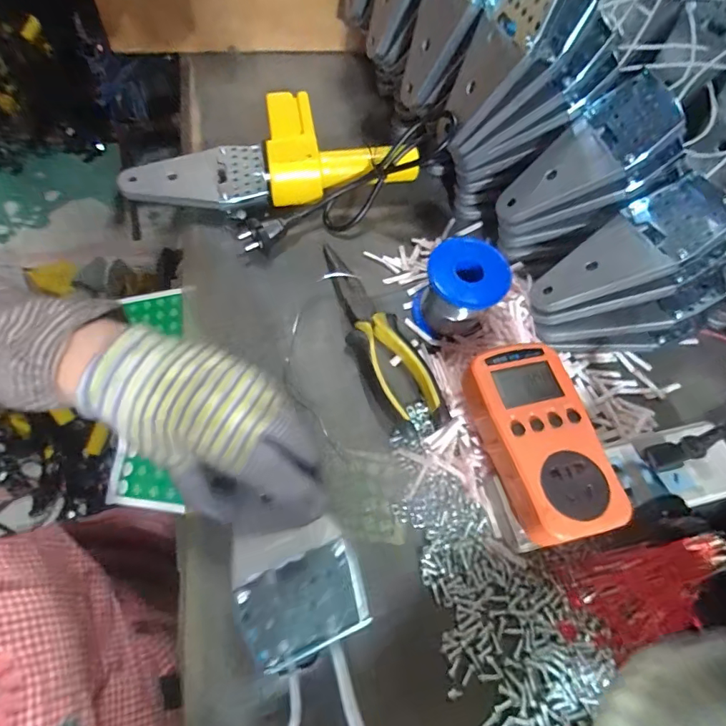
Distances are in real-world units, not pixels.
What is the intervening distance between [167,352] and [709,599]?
38.0 cm

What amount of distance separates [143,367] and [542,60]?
33.1 centimetres

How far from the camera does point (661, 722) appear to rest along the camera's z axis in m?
0.220

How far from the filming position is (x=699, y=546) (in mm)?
303

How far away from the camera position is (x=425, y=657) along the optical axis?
11.65 inches

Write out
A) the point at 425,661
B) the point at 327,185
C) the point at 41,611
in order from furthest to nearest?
the point at 327,185
the point at 425,661
the point at 41,611

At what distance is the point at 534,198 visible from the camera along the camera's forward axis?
38.0 centimetres

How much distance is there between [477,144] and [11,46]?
78.89 inches

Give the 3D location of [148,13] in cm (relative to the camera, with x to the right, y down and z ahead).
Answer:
(-23.6, -38.4, 47.3)

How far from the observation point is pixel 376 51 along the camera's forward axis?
0.428 metres

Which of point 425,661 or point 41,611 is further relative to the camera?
point 425,661

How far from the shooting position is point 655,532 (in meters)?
0.309

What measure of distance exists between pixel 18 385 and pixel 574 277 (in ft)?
1.264

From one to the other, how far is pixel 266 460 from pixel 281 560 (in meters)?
0.062

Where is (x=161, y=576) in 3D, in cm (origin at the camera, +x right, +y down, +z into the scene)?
(-18.1, 19.0, 40.6)

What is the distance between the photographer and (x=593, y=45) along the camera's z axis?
32.2 centimetres

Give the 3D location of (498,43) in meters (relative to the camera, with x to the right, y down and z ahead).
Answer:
(0.095, -0.228, 0.321)

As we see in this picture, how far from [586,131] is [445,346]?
198 mm

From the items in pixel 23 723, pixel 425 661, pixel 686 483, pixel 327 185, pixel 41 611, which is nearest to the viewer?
pixel 23 723

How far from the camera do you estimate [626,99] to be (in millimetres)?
353

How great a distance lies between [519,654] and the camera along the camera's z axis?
302 millimetres

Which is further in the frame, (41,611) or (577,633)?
(577,633)

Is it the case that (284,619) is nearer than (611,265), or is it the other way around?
(284,619)
